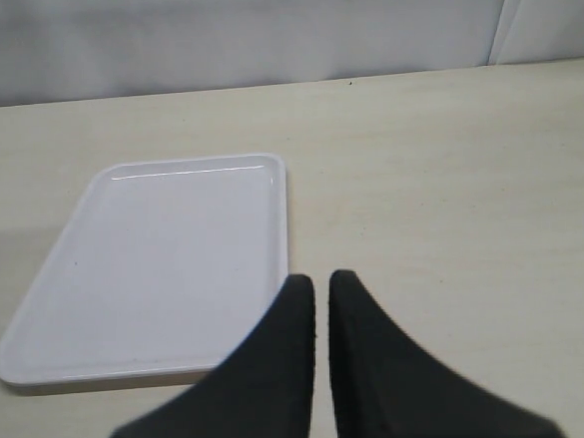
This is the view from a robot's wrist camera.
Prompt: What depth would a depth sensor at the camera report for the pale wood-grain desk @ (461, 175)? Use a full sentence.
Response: Seen from the camera, the pale wood-grain desk @ (461, 175) lies at a depth of 0.478 meters.

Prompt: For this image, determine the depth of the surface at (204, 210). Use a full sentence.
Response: The distance between the lens and the surface at (204, 210) is 0.454 meters.

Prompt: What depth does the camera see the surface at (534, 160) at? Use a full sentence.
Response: The picture puts the surface at (534, 160) at a depth of 0.491 meters.

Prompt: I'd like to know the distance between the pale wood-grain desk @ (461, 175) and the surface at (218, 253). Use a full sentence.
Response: The pale wood-grain desk @ (461, 175) and the surface at (218, 253) are 0.248 meters apart.

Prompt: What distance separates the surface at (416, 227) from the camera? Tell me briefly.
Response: The depth of the surface at (416, 227) is 0.419 meters.

